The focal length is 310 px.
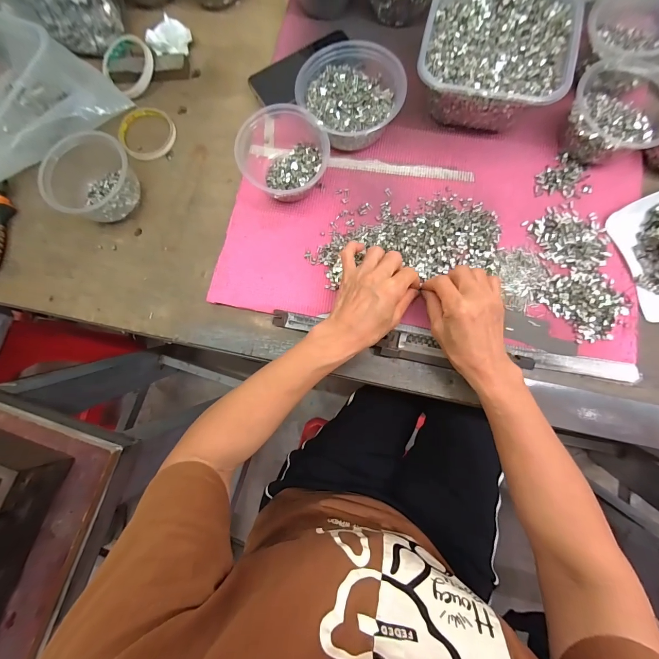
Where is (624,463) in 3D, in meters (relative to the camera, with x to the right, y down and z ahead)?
(0.790, 0.359, 0.833)

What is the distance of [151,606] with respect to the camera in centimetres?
19.2

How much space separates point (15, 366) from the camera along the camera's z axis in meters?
0.76

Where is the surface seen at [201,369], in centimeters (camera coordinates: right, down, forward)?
(-39.5, 12.4, 95.5)

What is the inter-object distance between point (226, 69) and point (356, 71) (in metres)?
0.22

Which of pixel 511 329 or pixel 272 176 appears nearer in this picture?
pixel 511 329

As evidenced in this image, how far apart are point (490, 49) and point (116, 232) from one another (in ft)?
1.79

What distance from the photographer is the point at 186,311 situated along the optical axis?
1.399 ft

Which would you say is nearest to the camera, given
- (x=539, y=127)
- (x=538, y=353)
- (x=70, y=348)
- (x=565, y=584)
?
(x=565, y=584)

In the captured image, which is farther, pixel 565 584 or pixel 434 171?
pixel 434 171

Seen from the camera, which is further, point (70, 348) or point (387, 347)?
point (70, 348)

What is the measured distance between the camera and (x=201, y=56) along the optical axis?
1.634 feet

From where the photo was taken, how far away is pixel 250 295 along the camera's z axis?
1.339 feet

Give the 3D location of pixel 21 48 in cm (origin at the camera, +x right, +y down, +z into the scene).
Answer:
(-48.0, -43.7, 48.4)

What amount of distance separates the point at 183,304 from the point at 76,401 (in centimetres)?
44.9

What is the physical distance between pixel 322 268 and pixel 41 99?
52.2 centimetres

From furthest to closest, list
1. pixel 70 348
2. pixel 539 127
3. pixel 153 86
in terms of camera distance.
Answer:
pixel 70 348 → pixel 153 86 → pixel 539 127

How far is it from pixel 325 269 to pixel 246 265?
0.346 ft

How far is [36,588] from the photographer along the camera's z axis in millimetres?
405

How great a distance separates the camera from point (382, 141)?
1.424ft

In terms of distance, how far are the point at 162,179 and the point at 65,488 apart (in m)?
0.45

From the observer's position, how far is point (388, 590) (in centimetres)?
27.5

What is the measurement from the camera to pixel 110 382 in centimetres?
76.5
